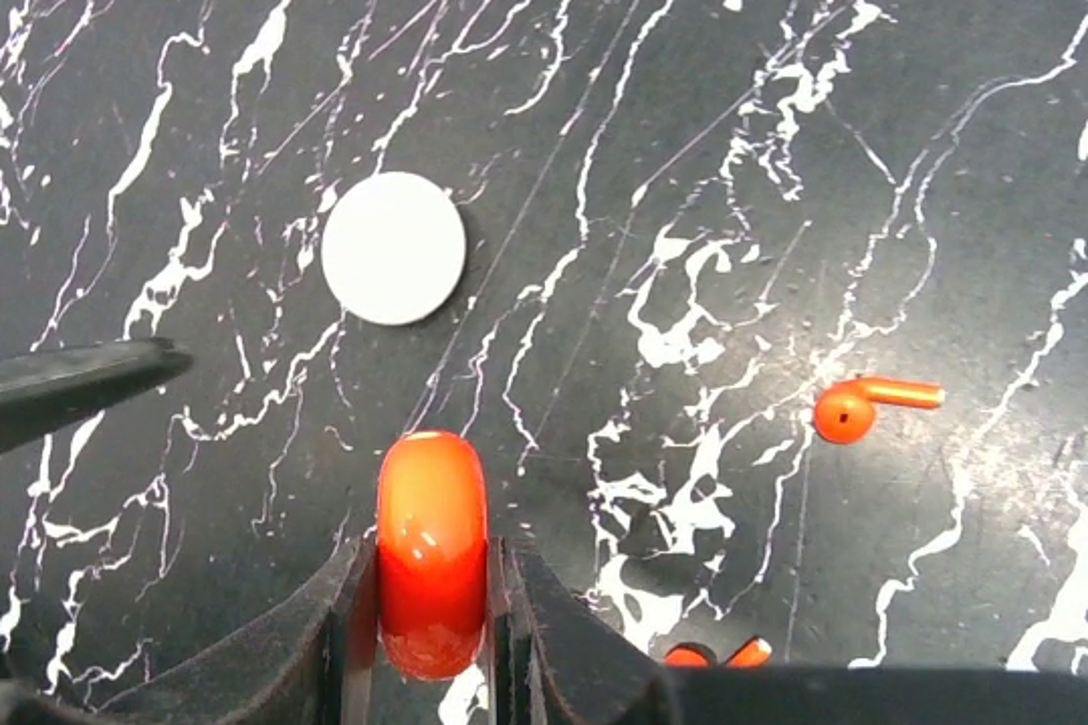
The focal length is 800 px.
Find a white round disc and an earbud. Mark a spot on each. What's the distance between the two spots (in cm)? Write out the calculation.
White round disc: at (392, 253), depth ≈ 26.1 cm
Earbud: at (846, 406), depth ≈ 21.5 cm
Offset in the image plane ≈ 13.9 cm
Depth offset = 26.1 - 21.5 = 4.6 cm
Distance = √(offset in the image plane² + depth offset²) = √(13.9² + 4.6²) = 14.6 cm
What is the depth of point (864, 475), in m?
0.224
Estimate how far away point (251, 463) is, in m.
0.301
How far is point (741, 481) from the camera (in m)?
0.236
